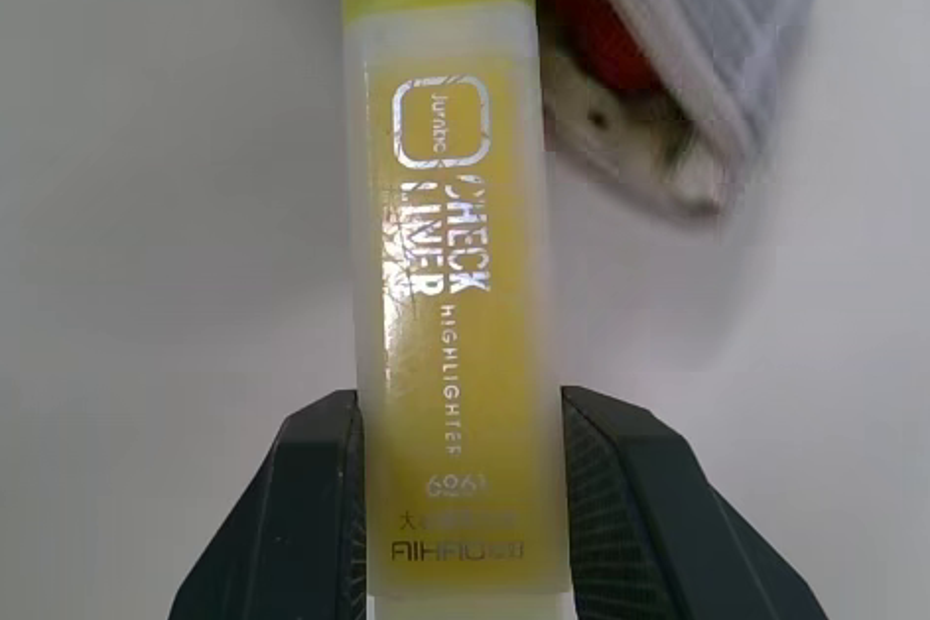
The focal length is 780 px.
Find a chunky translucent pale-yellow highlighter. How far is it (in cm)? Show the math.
Position in the image: (448, 262)
Edges: (354, 260), (543, 252)
Size in the image = √((543 - 354)² + (260 - 252)²) = 189 px
Real size ≈ 2.2 cm
Depth = focal length · real size / size in the image = 780 · 2.2 / 189 = 9.1 cm
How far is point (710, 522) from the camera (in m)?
0.066
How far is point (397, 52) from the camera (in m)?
0.094
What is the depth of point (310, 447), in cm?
7.6
